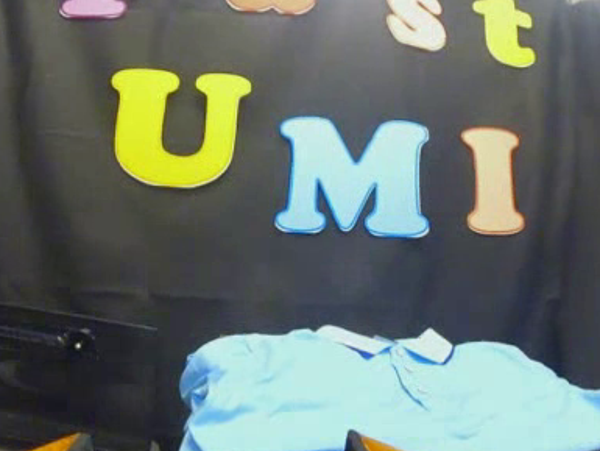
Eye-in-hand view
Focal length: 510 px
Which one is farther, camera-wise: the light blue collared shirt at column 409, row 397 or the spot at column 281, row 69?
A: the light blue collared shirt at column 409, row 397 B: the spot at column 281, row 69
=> B
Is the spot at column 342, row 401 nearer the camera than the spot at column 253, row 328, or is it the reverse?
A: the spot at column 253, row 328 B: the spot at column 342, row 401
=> B
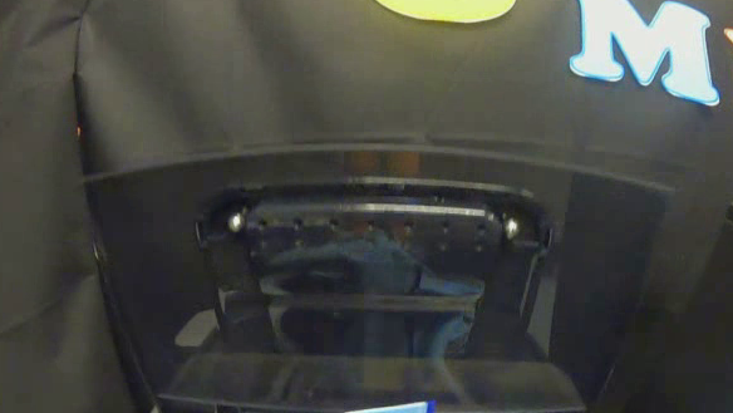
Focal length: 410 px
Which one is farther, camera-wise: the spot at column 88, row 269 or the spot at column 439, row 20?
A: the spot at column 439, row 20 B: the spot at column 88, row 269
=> A
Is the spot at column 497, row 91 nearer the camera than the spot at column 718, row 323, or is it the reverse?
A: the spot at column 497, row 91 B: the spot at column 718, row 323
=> B
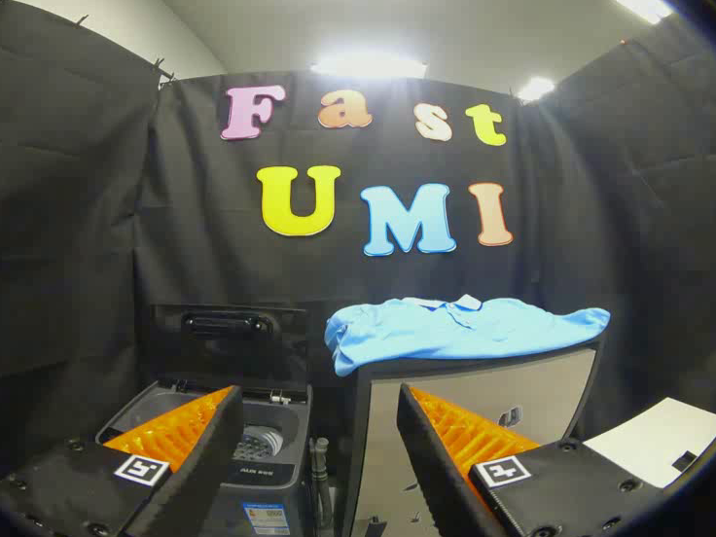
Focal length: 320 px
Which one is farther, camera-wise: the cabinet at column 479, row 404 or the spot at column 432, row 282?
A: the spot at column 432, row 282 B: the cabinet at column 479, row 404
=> A
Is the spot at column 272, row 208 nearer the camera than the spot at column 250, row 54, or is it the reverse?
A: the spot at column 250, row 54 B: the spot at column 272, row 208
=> B
